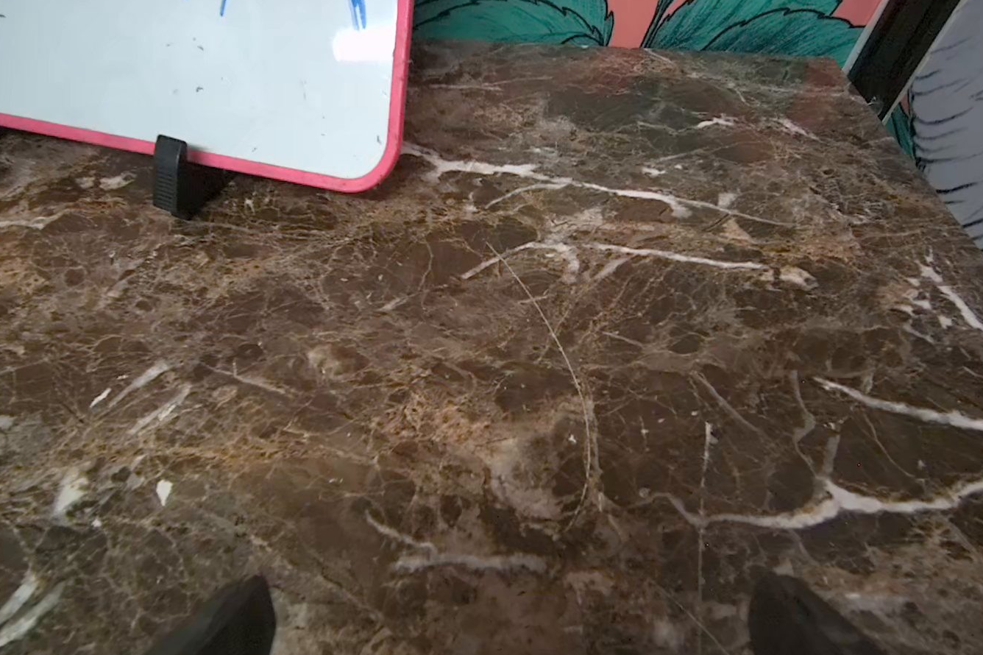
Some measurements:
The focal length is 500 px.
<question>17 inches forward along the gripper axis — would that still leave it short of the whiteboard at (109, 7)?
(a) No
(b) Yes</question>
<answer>a</answer>
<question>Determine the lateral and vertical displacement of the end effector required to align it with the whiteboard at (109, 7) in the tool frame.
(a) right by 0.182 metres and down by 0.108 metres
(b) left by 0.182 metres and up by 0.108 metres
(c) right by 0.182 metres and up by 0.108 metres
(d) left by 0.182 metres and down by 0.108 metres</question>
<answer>b</answer>
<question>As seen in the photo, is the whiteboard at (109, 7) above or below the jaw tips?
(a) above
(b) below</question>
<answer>a</answer>
